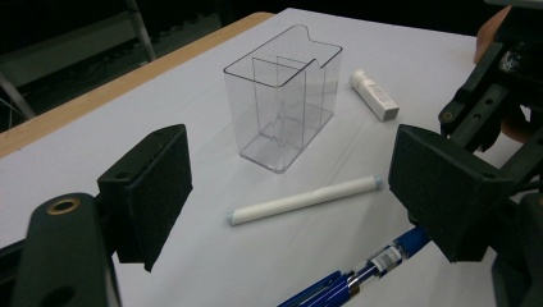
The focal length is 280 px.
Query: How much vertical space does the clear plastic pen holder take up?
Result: 4.0 in
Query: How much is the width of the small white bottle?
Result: 1.0 in
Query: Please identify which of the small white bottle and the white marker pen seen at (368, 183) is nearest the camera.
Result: The white marker pen
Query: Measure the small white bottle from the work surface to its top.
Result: 1.0 in
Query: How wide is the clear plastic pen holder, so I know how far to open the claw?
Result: 5.8 in
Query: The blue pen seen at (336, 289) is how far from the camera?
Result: 5.4 in
